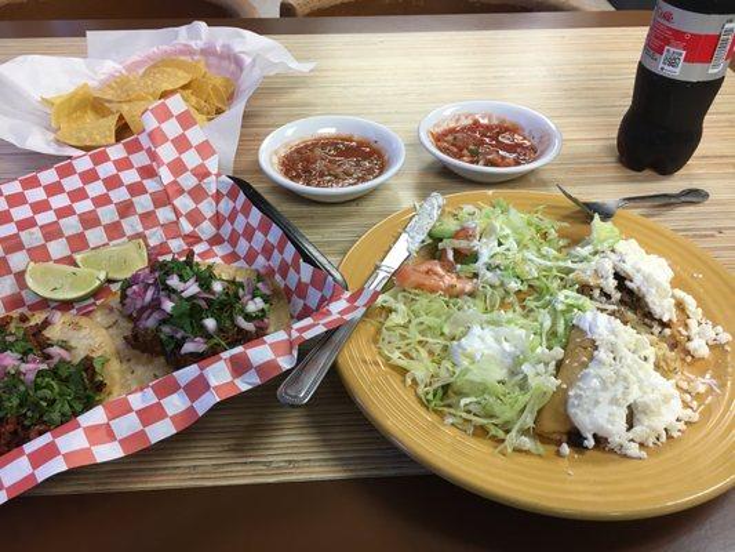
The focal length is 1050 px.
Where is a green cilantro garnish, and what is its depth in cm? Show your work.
Pixel: (202, 307)
Endpoints: (124, 282), (266, 316)
Size in pixels = sqrt((266 - 124)^2 + (316 - 282)^2) = 146 px
Real size ≈ 9.7 cm
Depth = focal length * real size / size in pixels = 1050 * 9.7 / 146 = 69.8 cm
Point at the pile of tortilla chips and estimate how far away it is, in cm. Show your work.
Pixel: (133, 100)
Endpoints: (51, 123), (229, 79)
Size in pixels = sqrt((229 - 51)^2 + (123 - 79)^2) = 183 px
Real size ≈ 16.1 cm
Depth = focal length * real size / size in pixels = 1050 * 16.1 / 183 = 92.4 cm
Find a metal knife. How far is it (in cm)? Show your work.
Pixel: (377, 280)
Endpoints: (286, 402), (440, 195)
Size in pixels = sqrt((440 - 286)^2 + (402 - 195)^2) = 258 px
Real size ≈ 16.8 cm
Depth = focal length * real size / size in pixels = 1050 * 16.8 / 258 = 68.4 cm
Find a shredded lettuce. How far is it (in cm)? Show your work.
Pixel: (497, 302)
Endpoints: (447, 421), (541, 214)
Size in pixels = sqrt((541 - 447)^2 + (421 - 214)^2) = 227 px
Real size ≈ 15.4 cm
Depth = focal length * real size / size in pixels = 1050 * 15.4 / 227 = 71.2 cm
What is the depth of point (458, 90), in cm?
103.7
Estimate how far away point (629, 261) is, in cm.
73.8
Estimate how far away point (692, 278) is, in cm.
75.1
